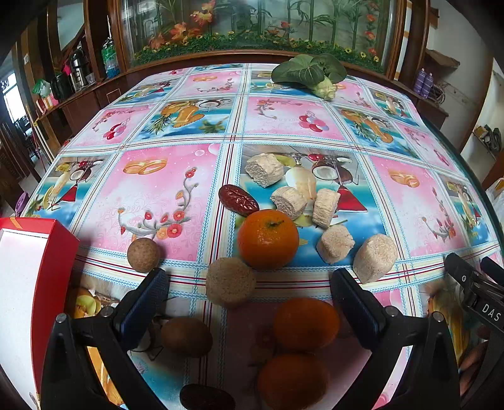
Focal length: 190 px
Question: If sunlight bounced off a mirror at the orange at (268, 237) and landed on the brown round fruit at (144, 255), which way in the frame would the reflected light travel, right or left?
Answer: Left.

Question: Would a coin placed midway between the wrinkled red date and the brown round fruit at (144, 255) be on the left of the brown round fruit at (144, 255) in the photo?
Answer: No.

